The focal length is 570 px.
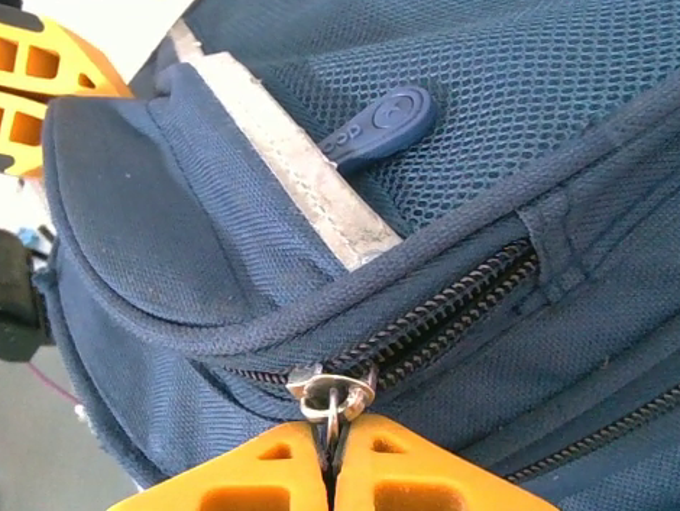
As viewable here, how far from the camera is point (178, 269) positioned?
0.351 feet

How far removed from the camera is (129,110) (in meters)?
0.16

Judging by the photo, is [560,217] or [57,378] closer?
[560,217]

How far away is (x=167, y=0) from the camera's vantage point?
0.49 meters

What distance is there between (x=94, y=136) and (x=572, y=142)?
0.11m

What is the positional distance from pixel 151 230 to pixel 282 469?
6.1 centimetres

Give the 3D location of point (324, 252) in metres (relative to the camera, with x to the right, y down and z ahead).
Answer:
(-0.003, -0.001, 0.096)

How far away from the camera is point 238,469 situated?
0.07m

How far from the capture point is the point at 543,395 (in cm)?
11.0

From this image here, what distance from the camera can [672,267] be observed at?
10.2 cm

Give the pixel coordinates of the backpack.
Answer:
[566, 74]

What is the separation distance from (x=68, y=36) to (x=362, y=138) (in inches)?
4.94

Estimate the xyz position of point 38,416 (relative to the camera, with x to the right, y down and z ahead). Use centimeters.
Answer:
(-31.9, 17.0, 59.4)

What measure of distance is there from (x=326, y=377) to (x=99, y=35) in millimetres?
615

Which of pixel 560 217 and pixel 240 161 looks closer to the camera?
pixel 560 217

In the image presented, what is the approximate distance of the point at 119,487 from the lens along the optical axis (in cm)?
46.5

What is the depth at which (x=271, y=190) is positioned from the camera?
10.8cm

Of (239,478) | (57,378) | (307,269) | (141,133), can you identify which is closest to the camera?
(239,478)
